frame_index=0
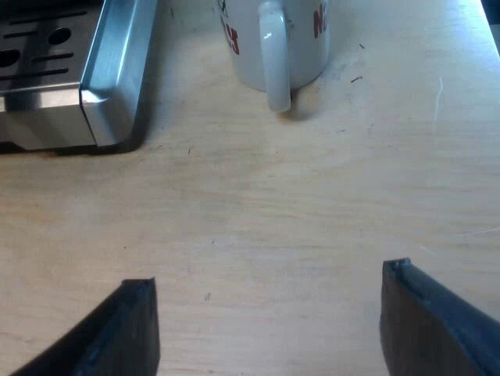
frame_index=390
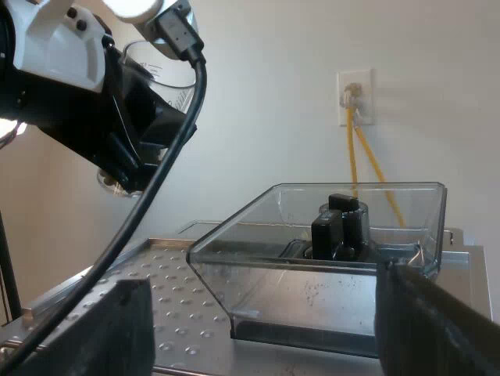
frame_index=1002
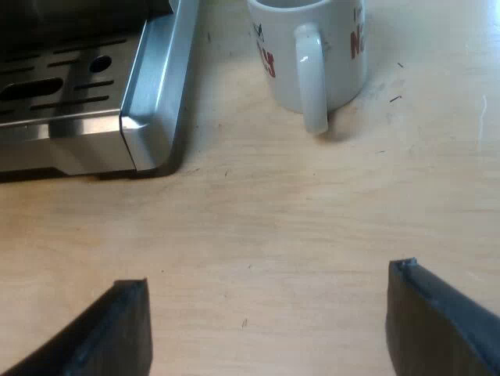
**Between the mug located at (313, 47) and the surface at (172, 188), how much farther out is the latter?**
6.6 cm

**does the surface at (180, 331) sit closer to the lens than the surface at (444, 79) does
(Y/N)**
Y

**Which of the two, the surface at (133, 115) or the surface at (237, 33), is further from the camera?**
The surface at (237, 33)

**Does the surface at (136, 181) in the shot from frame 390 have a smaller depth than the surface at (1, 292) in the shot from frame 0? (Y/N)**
Y

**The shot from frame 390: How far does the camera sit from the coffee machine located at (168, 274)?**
39.9 cm

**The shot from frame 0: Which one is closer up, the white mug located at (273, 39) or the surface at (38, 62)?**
The white mug located at (273, 39)

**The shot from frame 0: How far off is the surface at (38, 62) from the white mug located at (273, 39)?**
17.7 cm

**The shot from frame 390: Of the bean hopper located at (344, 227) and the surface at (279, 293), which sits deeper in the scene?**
The bean hopper located at (344, 227)

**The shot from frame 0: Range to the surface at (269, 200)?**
32.9 cm

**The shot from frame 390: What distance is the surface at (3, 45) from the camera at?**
23.3 cm

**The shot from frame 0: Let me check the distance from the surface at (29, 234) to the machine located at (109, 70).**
12.9 cm

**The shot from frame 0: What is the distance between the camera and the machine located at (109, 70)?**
34.2 cm

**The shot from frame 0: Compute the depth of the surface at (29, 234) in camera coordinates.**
34.2 cm

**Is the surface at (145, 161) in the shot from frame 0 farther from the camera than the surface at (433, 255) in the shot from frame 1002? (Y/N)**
Y

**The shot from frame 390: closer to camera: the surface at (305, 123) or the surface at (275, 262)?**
The surface at (275, 262)

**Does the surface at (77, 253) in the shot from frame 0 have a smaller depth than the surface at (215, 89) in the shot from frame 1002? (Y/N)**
Y

